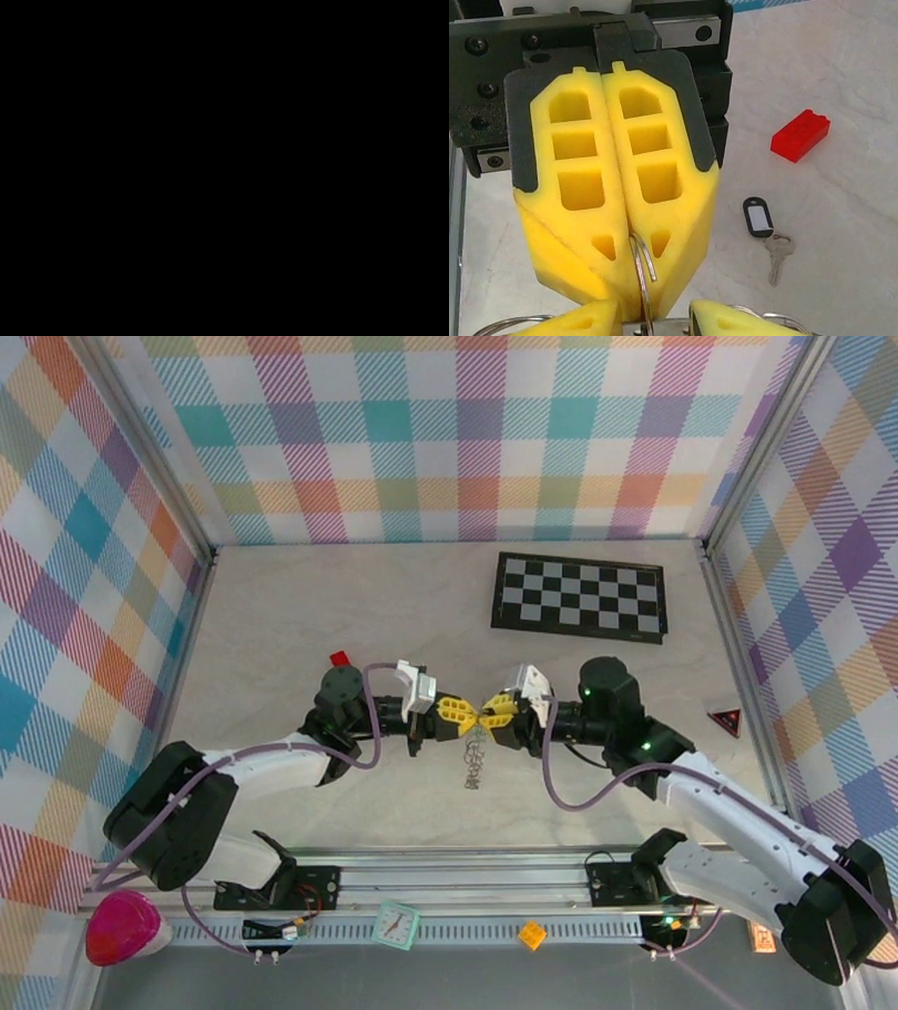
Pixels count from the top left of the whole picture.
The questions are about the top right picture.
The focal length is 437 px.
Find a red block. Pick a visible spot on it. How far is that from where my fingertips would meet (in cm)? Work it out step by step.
Where the fingertips would meet: pixel (655, 323), depth ≈ 9.3 cm
Red block: pixel (801, 134), depth ≈ 45.1 cm
Forward = object depth - fingertip depth = 45.1 - 9.3 = 35.8 cm
Right of the fingertips ≈ 15.6 cm
Down from the fingertips ≈ -6.0 cm
Total distance = √(forward² + right² + down²) = √(35.8² + 15.6² + (-6.0)²) = 39.5 cm
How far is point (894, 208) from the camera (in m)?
0.399
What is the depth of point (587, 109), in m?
0.115
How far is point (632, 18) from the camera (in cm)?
13.4
